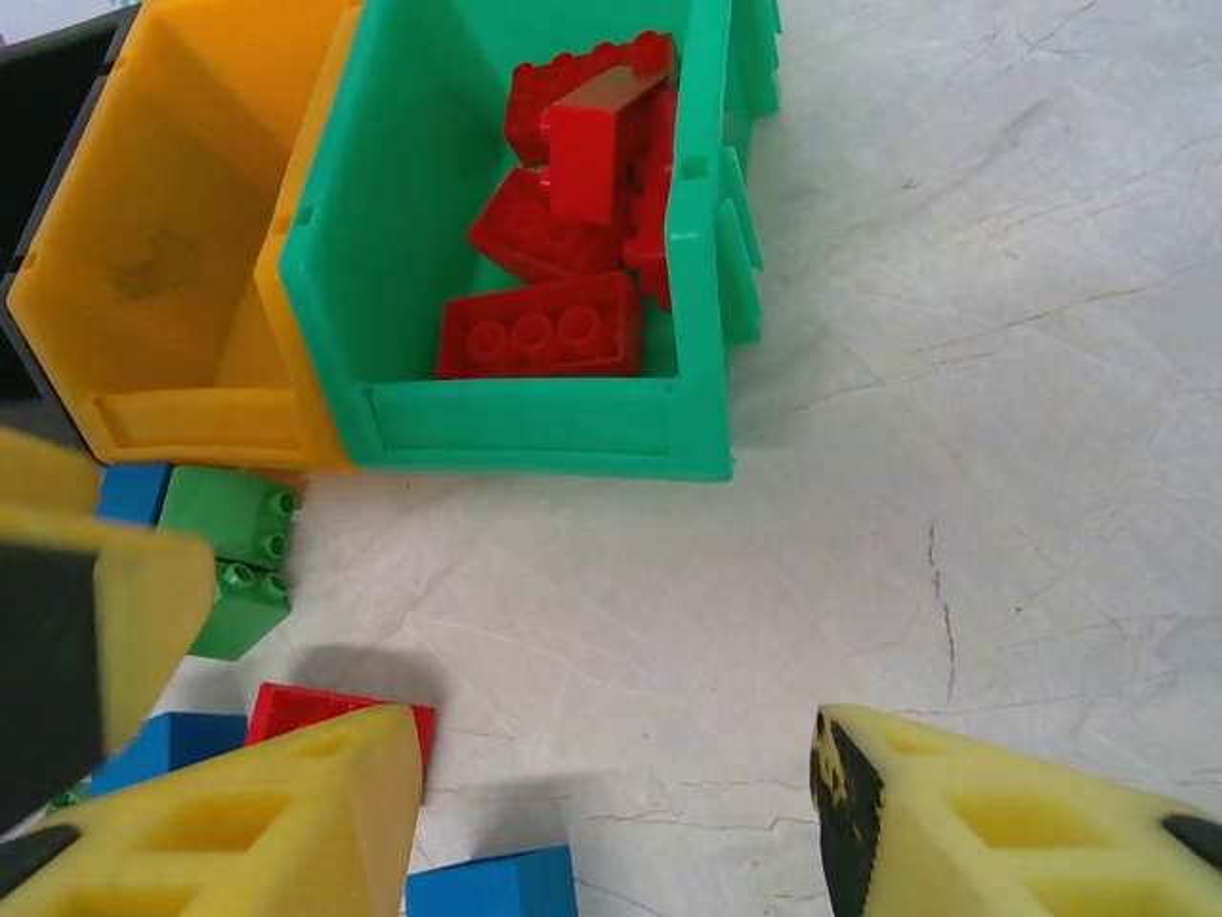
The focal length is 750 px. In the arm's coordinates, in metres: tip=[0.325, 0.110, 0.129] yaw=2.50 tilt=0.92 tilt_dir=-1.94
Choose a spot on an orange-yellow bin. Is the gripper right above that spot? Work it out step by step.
Orange-yellow bin: at (172, 352)
Spot straight below the gripper: (768, 767)
Gap right in the picture ≈ -0.216 m
Gap up in the picture ≈ 0.157 m
Picture right, in the arm's axes = (cos(yaw), sin(yaw)) = (cos(2.50), sin(2.50)) = (-0.801, 0.598)
Picture up, in the arm's axes = (-sin(yaw), cos(yaw)) = (-0.598, -0.801)
Move = gap right × picture right + gap up × picture up = -0.216 × (-0.801, 0.598) + 0.157 × (-0.598, -0.801) = (0.079, -0.255) m
New position = tip + move = (0.325, 0.110) + (0.079, -0.255) = (0.404, -0.145) m
Length of the move = √(0.079² + (-0.255)²) = 0.267 m
Lined up (within 0.02 m)? 0.267 ≥ 0.02, so no
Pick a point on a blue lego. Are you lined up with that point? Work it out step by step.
Blue lego: at (520, 883)
Spot straight below the gripper: (768, 767)
Gap right in the picture ≈ -0.055 m
Gap up in the picture ≈ -0.025 m
Picture right, in the arm's axes = (cos(yaw), sin(yaw)) = (cos(2.50), sin(2.50)) = (-0.801, 0.598)
Picture up, in the arm's axes = (-sin(yaw), cos(yaw)) = (-0.598, -0.801)
Move = gap right × picture right + gap up × picture up = -0.055 × (-0.801, 0.598) + (-0.025) × (-0.598, -0.801) = (0.059, -0.013) m
New position = tip + move = (0.325, 0.110) + (0.059, -0.013) = (0.384, 0.097) m
Length of the move = √(0.059² + (-0.013)²) = 0.060 m
Lined up (within 0.02 m)? 0.060 ≥ 0.02, so no
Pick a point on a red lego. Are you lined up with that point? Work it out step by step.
Red lego: at (575, 325)
Spot straight below the gripper: (768, 767)
Gap right in the picture ≈ -0.042 m
Gap up in the picture ≈ 0.127 m
Picture right, in the arm's axes = (cos(yaw), sin(yaw)) = (cos(2.50), sin(2.50)) = (-0.801, 0.598)
Picture up, in the arm's axes = (-sin(yaw), cos(yaw)) = (-0.598, -0.801)
Move = gap right × picture right + gap up × picture up = -0.042 × (-0.801, 0.598) + 0.127 × (-0.598, -0.801) = (-0.042, -0.127) m
New position = tip + move = (0.325, 0.110) + (-0.042, -0.127) = (0.283, -0.017) m
Length of the move = √((-0.042)² + (-0.127)²) = 0.134 m
Lined up (within 0.02 m)? 0.134 ≥ 0.02, so no
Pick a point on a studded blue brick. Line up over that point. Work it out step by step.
Studded blue brick: at (134, 488)
Spot straight below the gripper: (768, 767)
Gap right in the picture ≈ -0.213 m
Gap up in the picture ≈ 0.097 m
Picture right, in the arm's axes = (cos(yaw), sin(yaw)) = (cos(2.50), sin(2.50)) = (-0.801, 0.598)
Picture up, in the arm's axes = (-sin(yaw), cos(yaw)) = (-0.598, -0.801)
Move = gap right × picture right + gap up × picture up = -0.213 × (-0.801, 0.598) + 0.097 × (-0.598, -0.801) = (0.113, -0.205) m
New position = tip + move = (0.325, 0.110) + (0.113, -0.205) = (0.438, -0.095) m
Length of the move = √(0.113² + (-0.205)²) = 0.234 m
Lined up before moving (within 0.02 m)? 0.234 ≥ 0.02, so no
